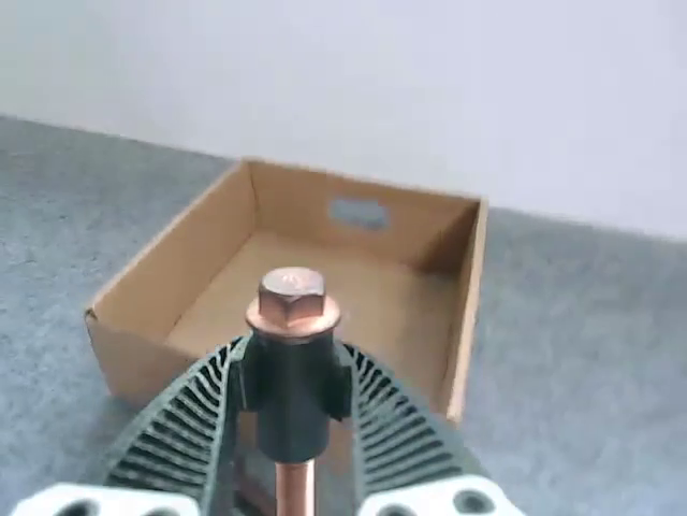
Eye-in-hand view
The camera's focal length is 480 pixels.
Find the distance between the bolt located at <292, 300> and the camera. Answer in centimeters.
10.2 centimeters
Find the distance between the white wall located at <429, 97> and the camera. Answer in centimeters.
43.1 centimeters
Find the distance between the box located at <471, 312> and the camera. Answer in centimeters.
24.6 centimeters
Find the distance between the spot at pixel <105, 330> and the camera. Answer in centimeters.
24.7 centimeters
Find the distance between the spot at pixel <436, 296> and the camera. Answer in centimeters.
36.8 centimeters
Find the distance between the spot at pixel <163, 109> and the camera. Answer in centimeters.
52.9 centimeters
